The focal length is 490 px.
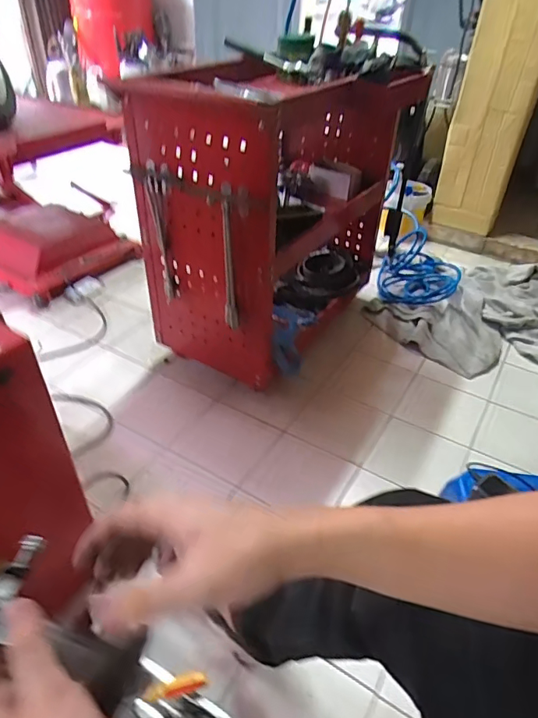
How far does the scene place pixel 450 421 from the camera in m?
1.27

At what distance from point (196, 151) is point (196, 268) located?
26.2 centimetres

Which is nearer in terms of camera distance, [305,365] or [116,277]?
[305,365]

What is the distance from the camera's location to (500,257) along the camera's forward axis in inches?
83.40

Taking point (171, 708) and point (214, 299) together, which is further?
point (214, 299)

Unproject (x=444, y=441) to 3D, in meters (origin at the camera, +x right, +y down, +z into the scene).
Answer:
(0.440, 0.207, 1.222)

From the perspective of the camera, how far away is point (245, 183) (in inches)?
37.77

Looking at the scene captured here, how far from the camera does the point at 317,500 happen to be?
1.07 metres

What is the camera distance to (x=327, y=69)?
123.2 centimetres

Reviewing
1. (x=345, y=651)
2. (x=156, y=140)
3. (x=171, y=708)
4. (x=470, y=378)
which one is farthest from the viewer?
(x=470, y=378)

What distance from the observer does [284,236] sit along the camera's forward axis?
4.035 ft

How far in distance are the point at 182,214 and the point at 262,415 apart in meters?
0.52

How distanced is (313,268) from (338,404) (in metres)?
0.52

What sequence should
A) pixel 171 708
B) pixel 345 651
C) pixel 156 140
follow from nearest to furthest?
1. pixel 345 651
2. pixel 171 708
3. pixel 156 140

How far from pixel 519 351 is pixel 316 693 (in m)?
1.19

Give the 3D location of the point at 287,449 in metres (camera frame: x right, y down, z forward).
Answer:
(0.044, 0.217, 1.159)

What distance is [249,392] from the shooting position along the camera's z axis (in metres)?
1.29

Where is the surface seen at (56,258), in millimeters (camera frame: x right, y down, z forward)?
(-748, -353, 1712)

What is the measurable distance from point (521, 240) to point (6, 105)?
201.2 cm

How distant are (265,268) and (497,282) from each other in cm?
120.9

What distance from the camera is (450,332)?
5.215 feet

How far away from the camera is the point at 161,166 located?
1.02 metres

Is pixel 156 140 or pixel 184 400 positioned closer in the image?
pixel 156 140
